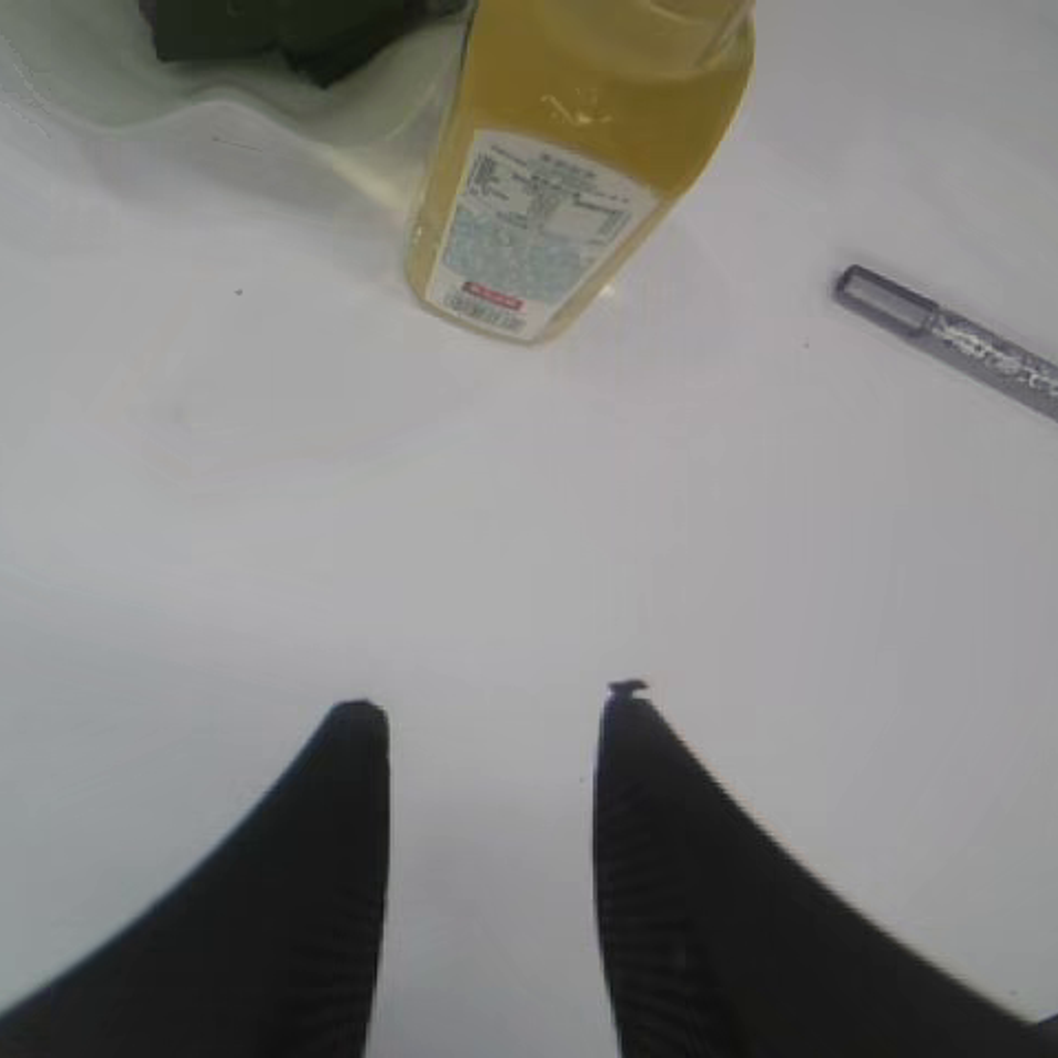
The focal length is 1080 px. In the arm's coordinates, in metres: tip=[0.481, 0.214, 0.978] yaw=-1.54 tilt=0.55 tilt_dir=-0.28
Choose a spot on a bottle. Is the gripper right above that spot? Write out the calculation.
Bottle: at (594, 109)
Spot straight below the gripper: (354, 703)
Offset right in the picture ≈ 0.035 m
Offset up in the picture ≈ 0.124 m
Picture right, in the arm's axes = (cos(yaw), sin(yaw)) = (cos(-1.54), sin(-1.54)) = (0.031, -1.000)
Picture up, in the arm's axes = (-sin(yaw), cos(yaw)) = (1.000, 0.031)
Move = offset right * picture right + offset up * picture up = 0.035 * (0.031, -1.000) + 0.124 * (1.000, 0.031) = (0.125, -0.031) m
Target = tip + move = (0.481, 0.214) + (0.125, -0.031) = (0.606, 0.183) m
Length of the move = sqrt(0.125^2 + (-0.031)^2) = 0.129 m
Lined up (within 0.02 m)? 0.129 >= 0.02, so no
